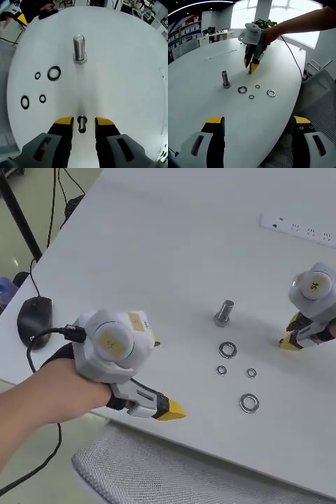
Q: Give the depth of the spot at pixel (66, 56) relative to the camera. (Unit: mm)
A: 170
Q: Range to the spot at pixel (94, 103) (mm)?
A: 149
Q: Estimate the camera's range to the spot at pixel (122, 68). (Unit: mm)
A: 168
